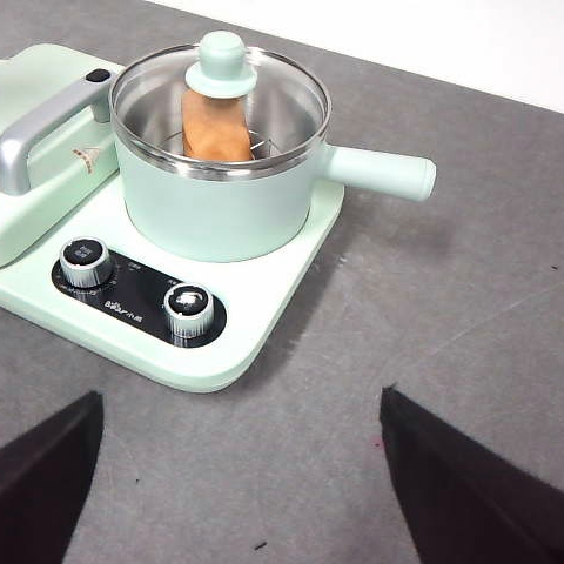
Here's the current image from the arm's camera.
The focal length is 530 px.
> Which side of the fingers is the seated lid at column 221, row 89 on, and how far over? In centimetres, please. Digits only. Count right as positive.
-1.3
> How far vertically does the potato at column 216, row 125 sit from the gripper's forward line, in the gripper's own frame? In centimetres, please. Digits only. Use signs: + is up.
3.9
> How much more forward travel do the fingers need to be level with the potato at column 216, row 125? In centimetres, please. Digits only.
28.4
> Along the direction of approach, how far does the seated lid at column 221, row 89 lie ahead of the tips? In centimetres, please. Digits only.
27.4
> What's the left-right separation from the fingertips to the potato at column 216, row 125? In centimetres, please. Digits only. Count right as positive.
-1.7
